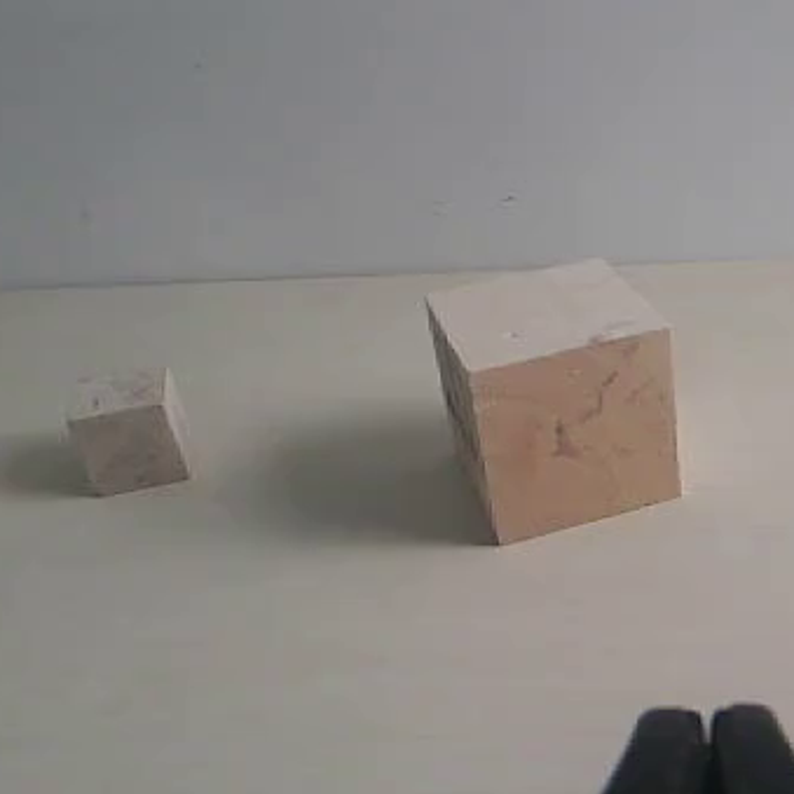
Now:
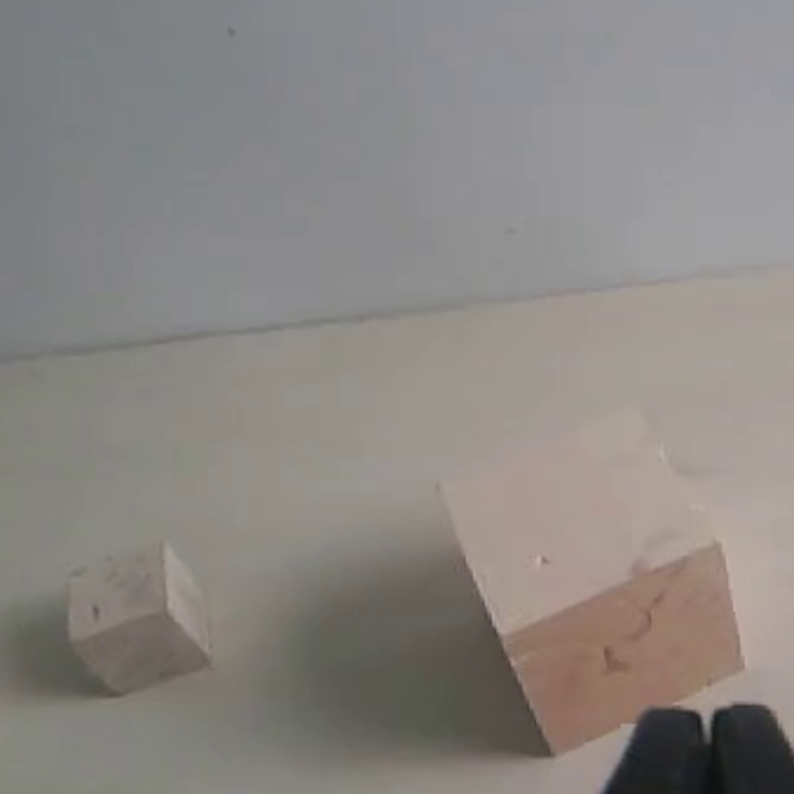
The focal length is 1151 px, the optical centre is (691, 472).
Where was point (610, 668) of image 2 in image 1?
[560, 450]
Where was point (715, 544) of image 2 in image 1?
[665, 330]
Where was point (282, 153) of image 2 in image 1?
[323, 105]
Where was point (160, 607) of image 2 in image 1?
[156, 402]
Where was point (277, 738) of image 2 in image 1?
[244, 526]
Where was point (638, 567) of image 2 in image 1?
[596, 339]
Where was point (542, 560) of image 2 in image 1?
[511, 336]
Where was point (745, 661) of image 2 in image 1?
[682, 489]
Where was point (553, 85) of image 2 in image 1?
[563, 63]
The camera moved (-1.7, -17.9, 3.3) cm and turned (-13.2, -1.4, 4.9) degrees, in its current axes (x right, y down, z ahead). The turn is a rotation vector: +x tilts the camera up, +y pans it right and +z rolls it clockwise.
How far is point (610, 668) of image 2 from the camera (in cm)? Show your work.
Match in image 1: (560, 450)
Lens distortion: small
Corrected for the turn = (560, 450) rotated by (13.2, 1.4, -4.9) degrees = (572, 190)
Disparity in y = 190 - 668 = -478 px
Pixels from centre = 190 - 472 = -282 px
Depth = (focal length × move down - pixels from centre × move ahead) / disparity = (1151 × (-17.9) - (-282) × 3.3) / (-478) = (-20602.9 - (-930.6)) / (-478) = -19672.3 / (-478) = 41.2 cm
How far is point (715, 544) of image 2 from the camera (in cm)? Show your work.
Match in image 1: (665, 330)
Lens distortion: small
Corrected for the turn = (665, 330) rotated by (13.2, 1.4, -4.9) degrees = (668, 50)
Disparity in y = 50 - 544 = -494 px
Pixels from centre = 50 - 472 = -422 px
Depth = (focal length × move down - pixels from centre × move ahead) / disparity = (1151 × (-17.9) - (-422) × 3.3) / (-494) = (-20602.9 - (-1392.6)) / (-494) = -19210.3 / (-494) = 38.9 cm
